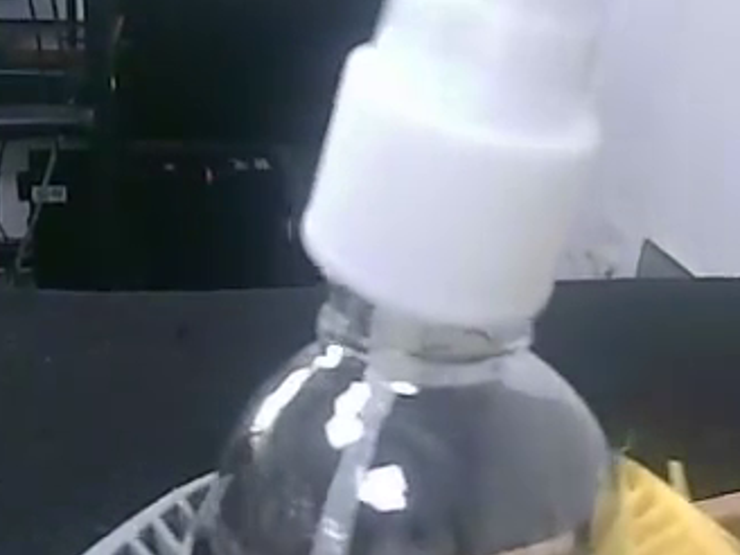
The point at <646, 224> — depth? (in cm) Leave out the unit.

132.4

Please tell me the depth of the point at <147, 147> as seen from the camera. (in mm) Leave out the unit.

1794

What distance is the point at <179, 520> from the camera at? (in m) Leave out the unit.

0.110

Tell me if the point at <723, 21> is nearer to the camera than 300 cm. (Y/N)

Y

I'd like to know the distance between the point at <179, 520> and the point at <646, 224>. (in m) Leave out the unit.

1.274

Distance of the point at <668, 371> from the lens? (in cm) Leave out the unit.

33.2

